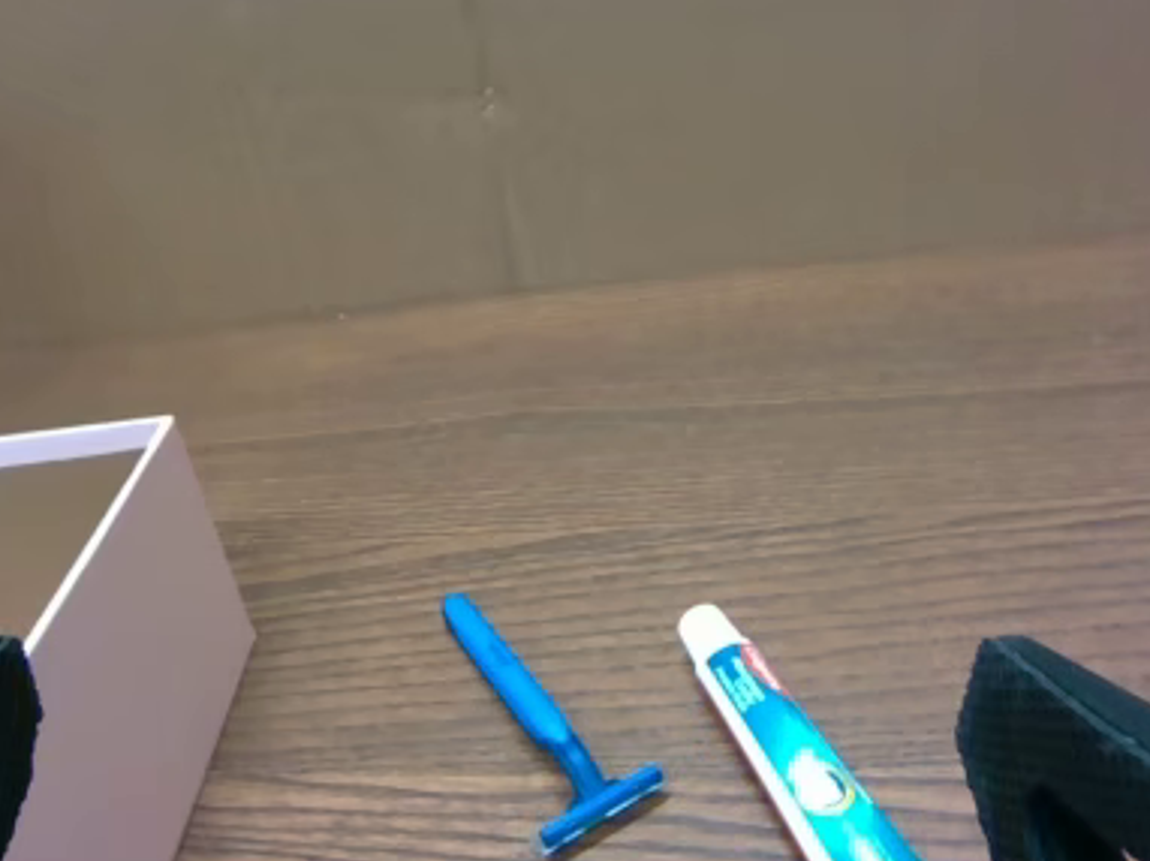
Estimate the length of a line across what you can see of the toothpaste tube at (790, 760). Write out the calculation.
Physical size ≈ 2.3 cm
Edges: (760, 785), (824, 734)
Apparent size = √((824 - 760)² + (785 - 734)²) = 82 px
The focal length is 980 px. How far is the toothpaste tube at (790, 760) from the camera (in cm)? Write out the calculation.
Depth = focal length · physical size / apparent size = 980 · 2.3 / 82 = 27.5 cm
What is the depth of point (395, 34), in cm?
57.8
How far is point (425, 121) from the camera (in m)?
0.600
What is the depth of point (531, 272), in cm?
63.8
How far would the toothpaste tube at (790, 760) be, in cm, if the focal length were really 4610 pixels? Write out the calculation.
Depth = focal length · physical size / apparent size = 4610 · 2.3 / 82 = 129.3 cm
